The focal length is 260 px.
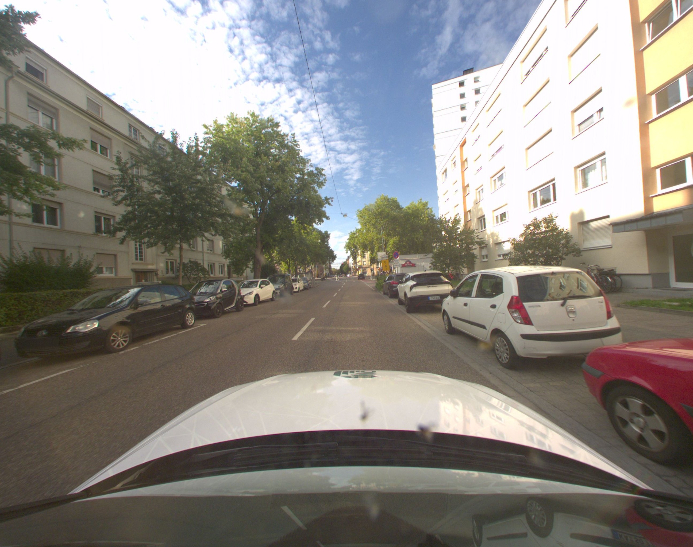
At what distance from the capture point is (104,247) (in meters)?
19.3

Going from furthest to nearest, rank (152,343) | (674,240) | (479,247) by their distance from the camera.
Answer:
(479,247) > (674,240) > (152,343)

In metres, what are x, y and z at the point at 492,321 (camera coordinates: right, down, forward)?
(2.30, 0.80, 4.24)

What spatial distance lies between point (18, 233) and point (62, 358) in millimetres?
15957

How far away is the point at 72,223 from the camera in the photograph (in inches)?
676

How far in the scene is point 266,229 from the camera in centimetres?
2775

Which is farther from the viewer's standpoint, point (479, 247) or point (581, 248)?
point (479, 247)

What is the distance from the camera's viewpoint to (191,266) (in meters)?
25.6

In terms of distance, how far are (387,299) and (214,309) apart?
379 inches

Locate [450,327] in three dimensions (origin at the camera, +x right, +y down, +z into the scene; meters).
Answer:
(2.38, 1.31, 6.23)

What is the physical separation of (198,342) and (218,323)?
110 inches

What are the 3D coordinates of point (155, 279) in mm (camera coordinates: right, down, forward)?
(-18300, 665, 24201)

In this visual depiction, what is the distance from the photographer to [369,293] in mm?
20712

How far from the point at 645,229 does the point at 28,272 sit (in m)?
25.2

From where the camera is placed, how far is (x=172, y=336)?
7044 millimetres

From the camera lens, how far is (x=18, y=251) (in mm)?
14344

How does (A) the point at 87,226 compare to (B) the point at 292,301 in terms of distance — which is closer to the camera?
(B) the point at 292,301

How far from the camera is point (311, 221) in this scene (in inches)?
993

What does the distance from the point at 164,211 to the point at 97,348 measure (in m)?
10.2

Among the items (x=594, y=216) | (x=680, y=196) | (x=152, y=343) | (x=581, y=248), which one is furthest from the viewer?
(x=581, y=248)

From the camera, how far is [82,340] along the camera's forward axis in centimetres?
507

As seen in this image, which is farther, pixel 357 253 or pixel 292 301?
pixel 357 253

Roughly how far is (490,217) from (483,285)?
20.6 metres
